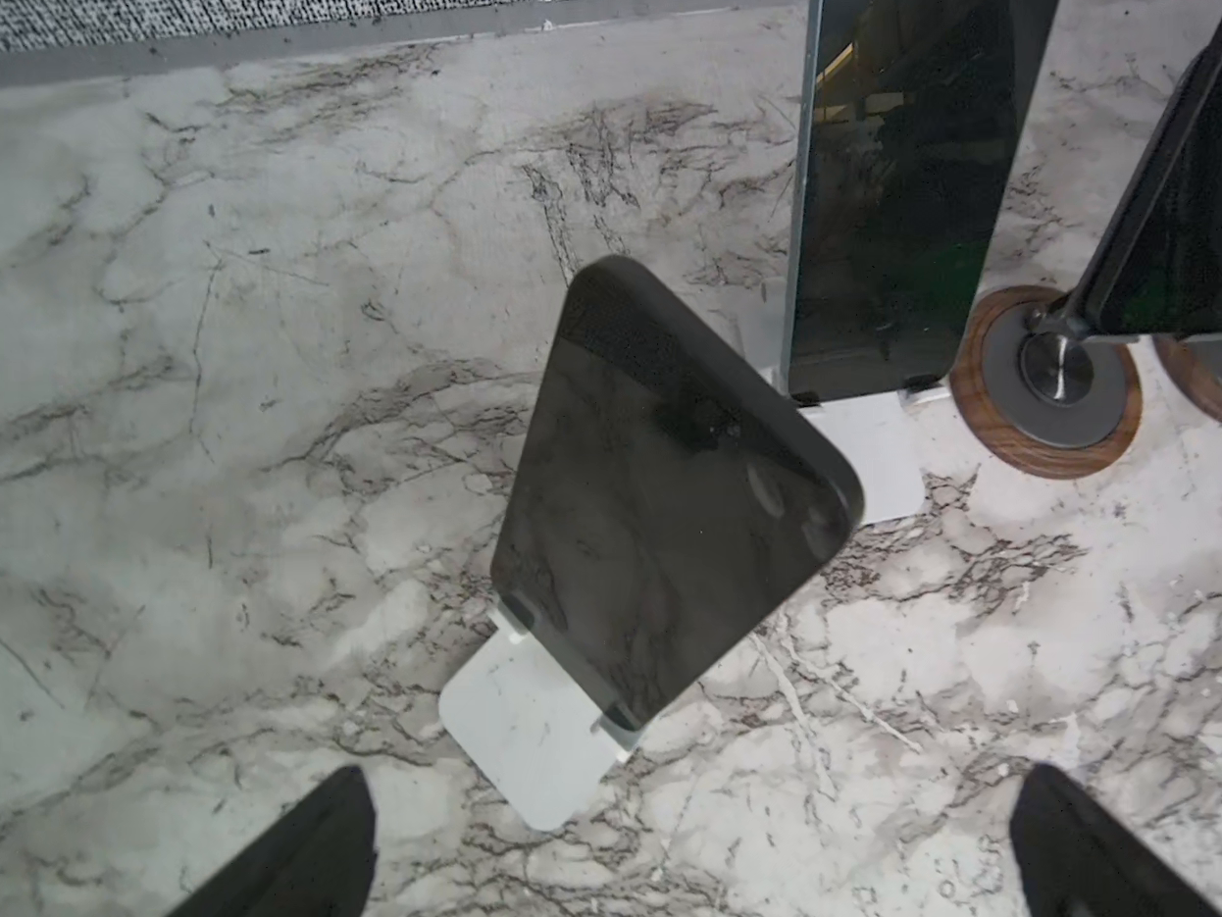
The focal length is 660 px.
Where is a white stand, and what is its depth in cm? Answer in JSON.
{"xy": [527, 744], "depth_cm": 25.0}
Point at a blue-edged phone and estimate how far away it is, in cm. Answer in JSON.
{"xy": [914, 153], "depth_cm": 20.1}
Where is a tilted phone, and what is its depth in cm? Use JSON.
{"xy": [669, 489], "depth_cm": 14.3}
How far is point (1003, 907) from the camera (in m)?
0.25
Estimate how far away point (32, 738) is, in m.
0.24
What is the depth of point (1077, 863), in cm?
7.9
